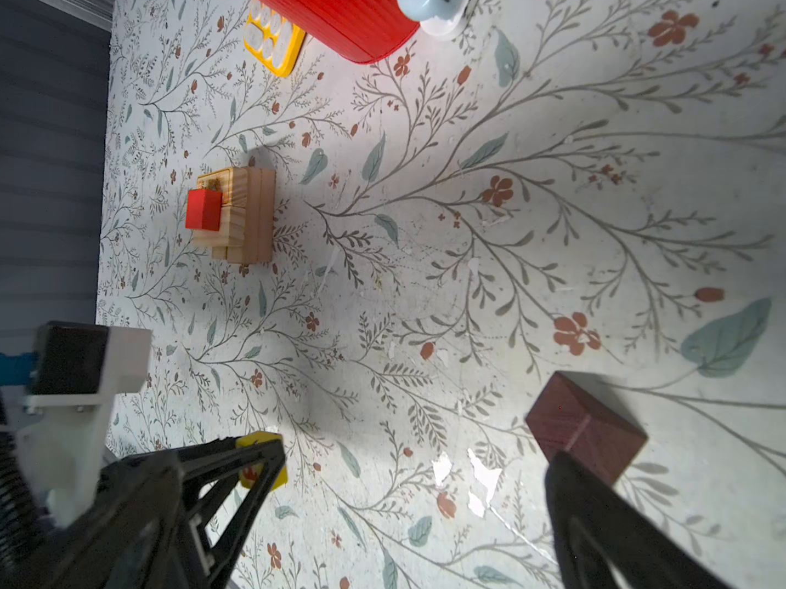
1. Toward which side edge of the image should the yellow calculator be moved to line up with the gripper? Format: JSON
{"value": "right"}
2. Is the smooth painted red cube at (204, 201) too far for the gripper's fingertips, given they can travel 14 cm at most? Format: JSON
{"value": true}
3. with the smooth painted red cube at (204, 201) as reference, is the yellow calculator up or down in the image
Format: JSON
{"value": "up"}
